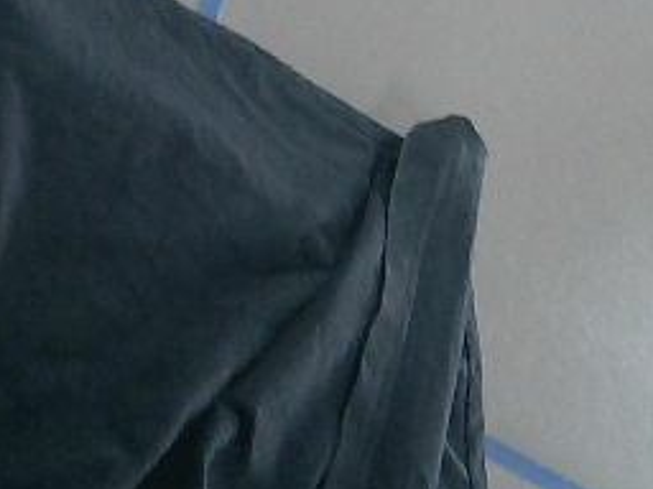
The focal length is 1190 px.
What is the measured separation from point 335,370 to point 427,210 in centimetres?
9.2

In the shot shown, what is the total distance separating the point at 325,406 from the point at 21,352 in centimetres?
14.0

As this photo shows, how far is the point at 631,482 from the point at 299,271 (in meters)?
0.245

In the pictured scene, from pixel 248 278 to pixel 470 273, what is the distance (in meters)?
0.140

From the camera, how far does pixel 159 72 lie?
1.481ft

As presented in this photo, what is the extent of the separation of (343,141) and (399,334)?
87 mm

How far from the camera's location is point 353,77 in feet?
1.729

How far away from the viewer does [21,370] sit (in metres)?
0.396

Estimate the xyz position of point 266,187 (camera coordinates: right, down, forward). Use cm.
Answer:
(-2.4, -2.3, 47.8)

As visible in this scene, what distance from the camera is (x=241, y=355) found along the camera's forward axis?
460 millimetres

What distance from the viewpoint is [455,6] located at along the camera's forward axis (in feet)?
1.905

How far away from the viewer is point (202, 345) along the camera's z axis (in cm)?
44.7

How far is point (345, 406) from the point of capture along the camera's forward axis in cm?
49.6

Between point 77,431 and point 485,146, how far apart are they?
0.267 m

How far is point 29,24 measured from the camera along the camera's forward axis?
0.413 metres

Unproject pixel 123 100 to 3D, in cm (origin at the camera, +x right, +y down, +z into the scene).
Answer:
(-7.6, -5.4, 43.7)

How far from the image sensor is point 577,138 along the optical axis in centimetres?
63.6

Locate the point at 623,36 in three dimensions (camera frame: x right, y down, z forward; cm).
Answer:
(16.3, -11.6, 67.8)

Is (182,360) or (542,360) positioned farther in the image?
(542,360)
